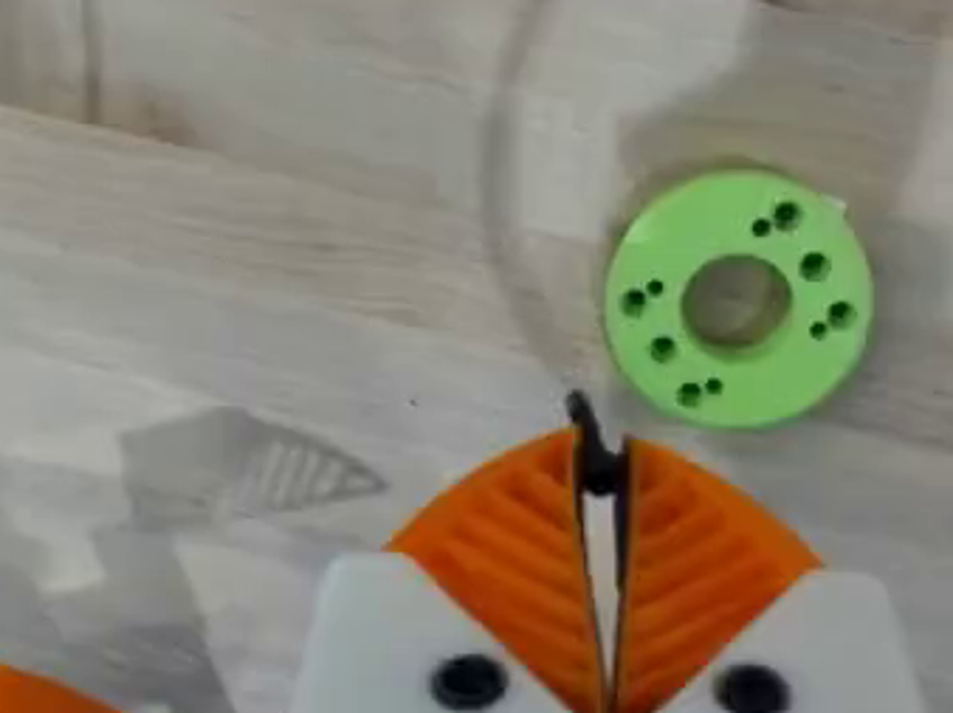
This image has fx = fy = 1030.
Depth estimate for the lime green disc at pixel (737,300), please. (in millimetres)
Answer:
Looks like 362 millimetres.
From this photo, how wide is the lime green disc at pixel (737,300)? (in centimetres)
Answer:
About 8.9 centimetres, judging by the image.
